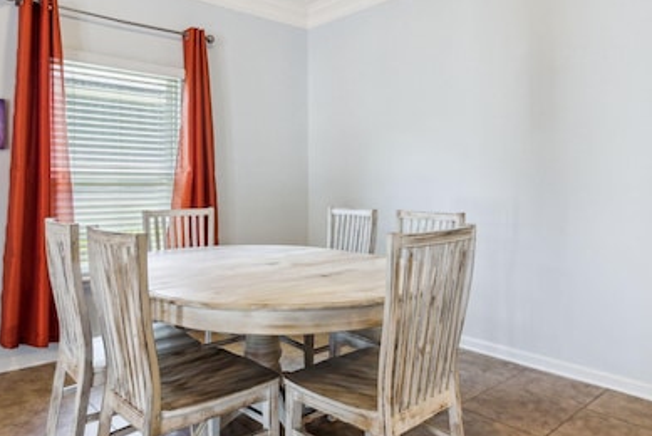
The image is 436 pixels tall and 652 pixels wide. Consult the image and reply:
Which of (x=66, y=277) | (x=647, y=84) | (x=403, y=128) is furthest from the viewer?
(x=403, y=128)

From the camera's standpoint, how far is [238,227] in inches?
156

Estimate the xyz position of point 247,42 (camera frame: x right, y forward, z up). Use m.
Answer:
(-0.61, 3.91, 1.40)

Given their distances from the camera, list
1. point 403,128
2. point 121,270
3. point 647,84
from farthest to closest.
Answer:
point 403,128 → point 647,84 → point 121,270

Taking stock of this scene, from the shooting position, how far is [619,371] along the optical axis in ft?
8.25

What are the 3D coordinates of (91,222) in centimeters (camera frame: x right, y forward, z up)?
(-150, 331, -2)

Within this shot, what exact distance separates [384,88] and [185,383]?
8.55ft

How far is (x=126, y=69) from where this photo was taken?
3325 mm

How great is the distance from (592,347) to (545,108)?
1.34 metres

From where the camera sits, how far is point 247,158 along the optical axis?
3.98 meters

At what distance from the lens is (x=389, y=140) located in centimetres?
362

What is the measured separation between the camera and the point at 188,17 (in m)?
3.59

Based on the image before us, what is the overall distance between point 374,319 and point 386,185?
7.26ft

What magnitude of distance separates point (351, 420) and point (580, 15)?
2360 mm

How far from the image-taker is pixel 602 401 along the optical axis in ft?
7.91

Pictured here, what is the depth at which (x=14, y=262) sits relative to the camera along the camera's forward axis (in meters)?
2.87

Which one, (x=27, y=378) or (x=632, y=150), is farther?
(x=27, y=378)

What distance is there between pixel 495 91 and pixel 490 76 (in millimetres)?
102

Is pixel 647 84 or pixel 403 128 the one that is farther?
pixel 403 128

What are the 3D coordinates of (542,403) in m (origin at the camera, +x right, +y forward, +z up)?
(1.07, 2.43, -0.91)

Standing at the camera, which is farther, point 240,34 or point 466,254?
point 240,34

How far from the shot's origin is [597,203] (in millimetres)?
2531

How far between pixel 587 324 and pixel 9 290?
3174 mm
